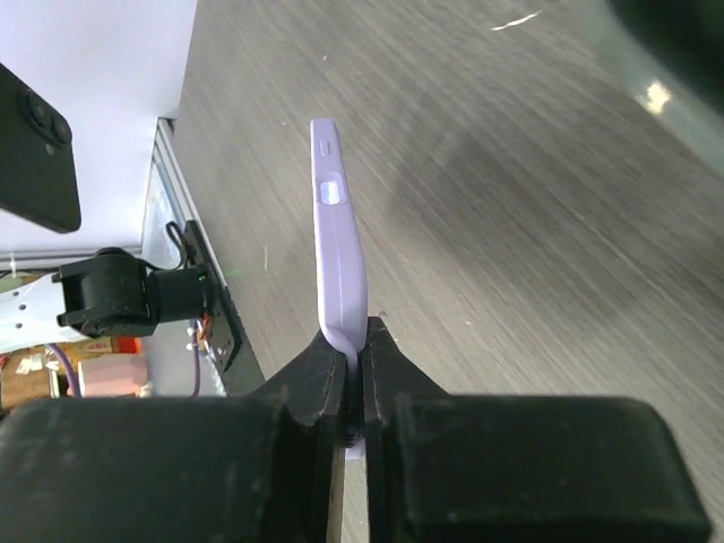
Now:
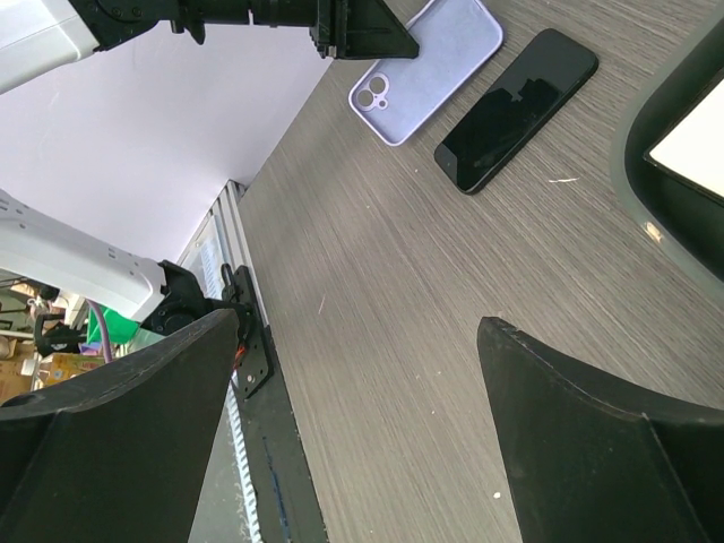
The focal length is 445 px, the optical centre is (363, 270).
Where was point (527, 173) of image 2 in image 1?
[462, 24]
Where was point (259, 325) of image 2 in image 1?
[217, 288]
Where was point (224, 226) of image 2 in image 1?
[168, 176]
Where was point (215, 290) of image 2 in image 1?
[175, 250]
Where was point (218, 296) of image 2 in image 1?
[178, 258]
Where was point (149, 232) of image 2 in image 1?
[97, 200]
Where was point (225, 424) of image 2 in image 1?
[216, 397]
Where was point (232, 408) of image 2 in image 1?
[218, 381]
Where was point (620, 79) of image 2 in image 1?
out of view
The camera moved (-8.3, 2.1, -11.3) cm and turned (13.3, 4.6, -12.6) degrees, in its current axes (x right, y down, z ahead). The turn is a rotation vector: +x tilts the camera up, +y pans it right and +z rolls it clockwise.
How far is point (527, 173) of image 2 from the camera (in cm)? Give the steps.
Match in image 1: (462, 24)
Lens distortion: small
With the camera's turn undone = (462, 24) rotated by (-13.3, -4.6, 12.6) degrees = (454, 168)
Parallax in x = 454 − 527 = -73 px
Pixels from centre = 454 − 363 = 91 px
Depth = (focal length × move right − pixels from centre × move ahead) / parallax = (445 × (-8.3) − 91 × (-11.3)) / (-73) = (-3693.5 − (-1028.3)) / (-73) = -2665.2 / (-73) = 36.5 cm
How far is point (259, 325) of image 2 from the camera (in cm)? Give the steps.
Match in image 1: (217, 288)
Lens distortion: small
With the camera's turn undone = (217, 288) rotated by (-13.3, -4.6, 12.6) degrees = (159, 357)
Parallax in x = 159 − 259 = -100 px
Pixels from centre = 159 − 363 = -204 px
Depth = (focal length × move right − pixels from centre × move ahead) / parallax = (445 × (-8.3) − (-204) × (-11.3)) / (-100) = (-3693.5 − 2305.2) / (-100) = -5998.7 / (-100) = 60.0 cm
